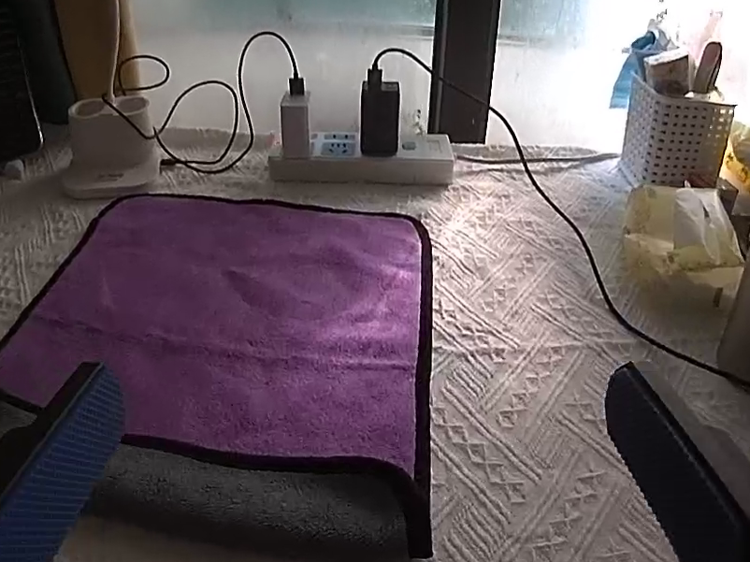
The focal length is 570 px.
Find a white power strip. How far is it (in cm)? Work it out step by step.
Location: (424, 159)
Opposite edges: (269, 156), (453, 160)
Size in pixels = √((453 - 269)² + (160 - 156)²) = 184 px
True size ≈ 18.5 cm
Distance from the camera = focal length × true size / size in pixels = 570 × 18.5 / 184 = 57.3 cm
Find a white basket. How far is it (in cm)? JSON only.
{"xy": [673, 137], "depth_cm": 51.8}
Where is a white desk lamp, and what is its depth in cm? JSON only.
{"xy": [112, 146], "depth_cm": 55.1}
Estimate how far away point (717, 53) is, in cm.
53.3
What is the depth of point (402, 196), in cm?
55.6
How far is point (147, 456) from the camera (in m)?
0.26
